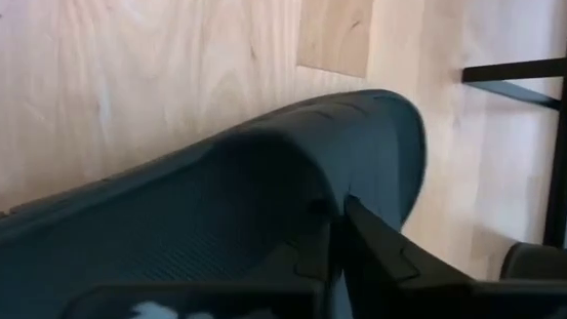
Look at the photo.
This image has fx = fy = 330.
Q: Guess how far the point at (283, 186) is from the lens. I need it in inches.
A: Close to 5.1 inches.
Q: Next, the distance between the point at (77, 132) and the point at (283, 186). I need it in inches.
A: They're about 3.0 inches apart.
Q: the camera and the point at (169, 23) less than 2 inches apart? Answer yes or no.
A: no
Q: How far is the point at (140, 189) from me, looking through this camera in inches?
A: Close to 4.9 inches.
